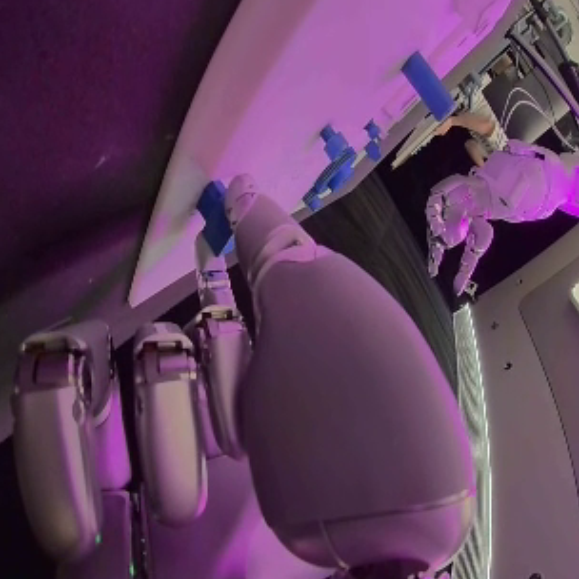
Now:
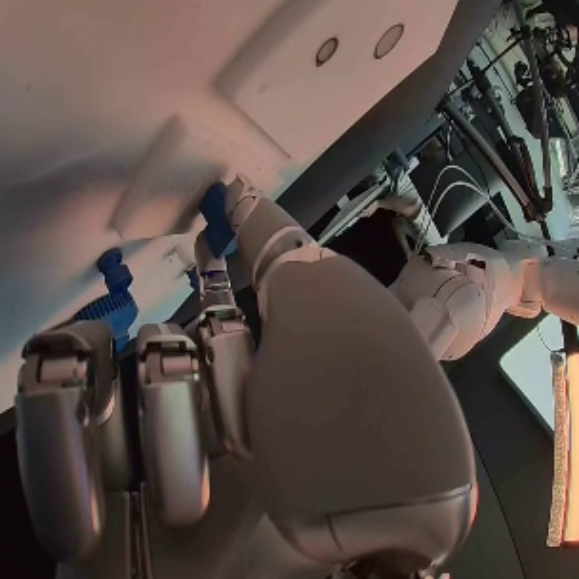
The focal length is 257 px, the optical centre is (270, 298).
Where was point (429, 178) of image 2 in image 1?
[501, 95]
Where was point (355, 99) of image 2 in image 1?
[462, 53]
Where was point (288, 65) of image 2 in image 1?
[450, 50]
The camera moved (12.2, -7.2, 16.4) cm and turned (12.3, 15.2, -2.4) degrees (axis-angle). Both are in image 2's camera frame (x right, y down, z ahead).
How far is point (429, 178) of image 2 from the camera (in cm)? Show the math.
Same point in image 1: (501, 95)
Lens distortion: too large to triangulate
Depth ~ 121.7 cm
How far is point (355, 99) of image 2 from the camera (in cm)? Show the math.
Same point in image 1: (462, 53)
Lens distortion: too large to triangulate
Depth ~ 15.0 cm
